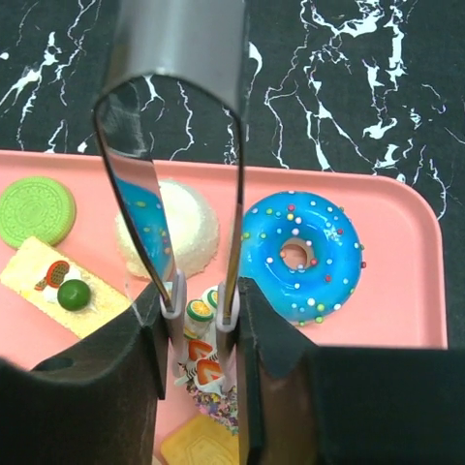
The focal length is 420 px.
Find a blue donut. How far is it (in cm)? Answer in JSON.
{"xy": [293, 217], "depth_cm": 20.7}
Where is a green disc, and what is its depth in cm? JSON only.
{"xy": [36, 208], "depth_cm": 23.5}
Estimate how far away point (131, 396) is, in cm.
7.2
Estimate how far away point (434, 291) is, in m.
0.219
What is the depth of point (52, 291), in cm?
19.3
